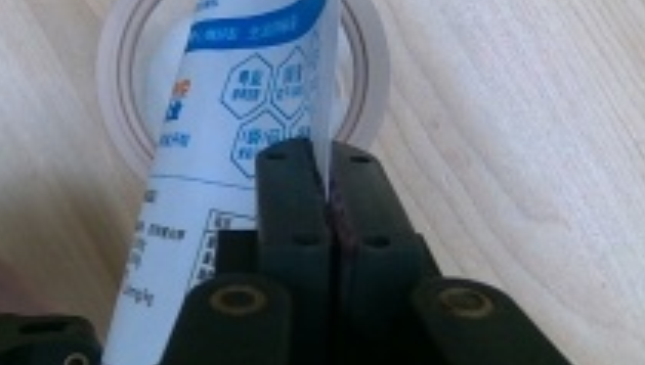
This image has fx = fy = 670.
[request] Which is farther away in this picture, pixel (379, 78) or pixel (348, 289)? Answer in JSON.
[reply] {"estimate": "pixel (379, 78)"}
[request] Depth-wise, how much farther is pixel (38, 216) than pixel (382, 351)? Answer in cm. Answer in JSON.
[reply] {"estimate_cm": 17.8}
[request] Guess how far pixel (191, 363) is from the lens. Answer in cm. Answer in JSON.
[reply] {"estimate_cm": 6.3}
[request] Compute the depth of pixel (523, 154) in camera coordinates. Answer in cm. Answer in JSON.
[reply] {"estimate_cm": 28.2}
